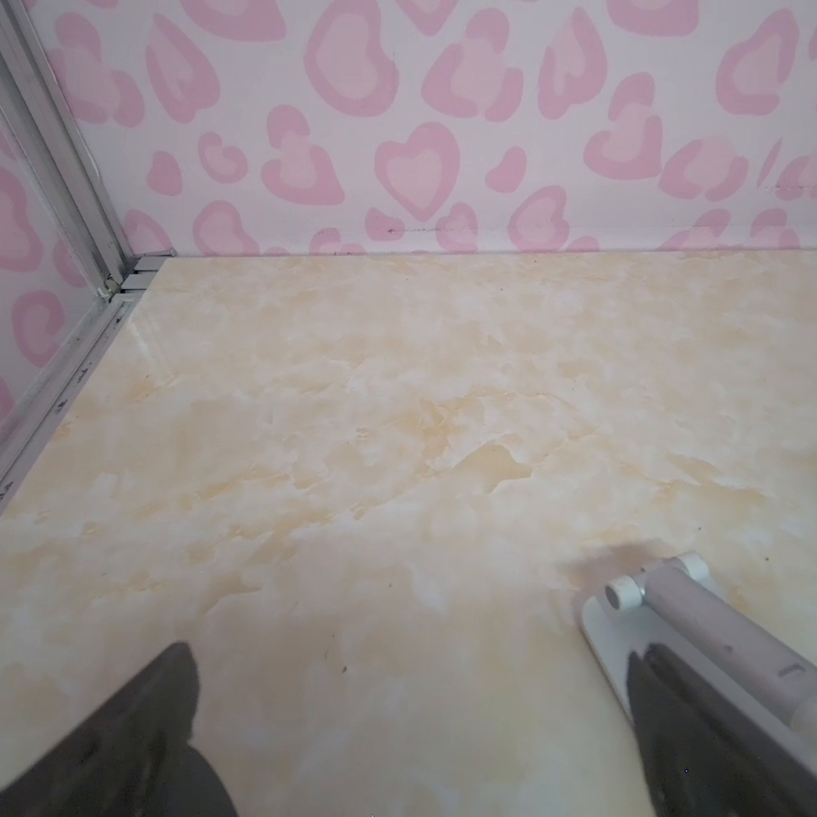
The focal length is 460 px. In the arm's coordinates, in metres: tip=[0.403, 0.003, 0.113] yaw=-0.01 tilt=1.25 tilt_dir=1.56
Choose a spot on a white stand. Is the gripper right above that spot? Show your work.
White stand: at (696, 621)
Going straight down, the gripper lands at: (408, 773)
Gap right in the image ≈ 0.105 m
Gap up in the image ≈ 0.035 m
Image right, in the arm's axes = (cos(yaw), sin(yaw)) = (cos(-0.01), sin(-0.01)) = (1.000, -0.010)
Image up, in the arm's axes = (-sin(yaw), cos(yaw)) = (0.010, 1.000)
Move = gap right × image right + gap up × image up = 0.105 × (1.000, -0.010) + 0.035 × (0.010, 1.000) = (0.105, 0.034) m
Goal = tip + move = (0.403, 0.003) + (0.105, 0.034) = (0.508, 0.037) m
Distance to move = √(0.105² + 0.034²) = 0.110 m
Lined up (within 0.02 m)? 0.110 ≥ 0.02, so no
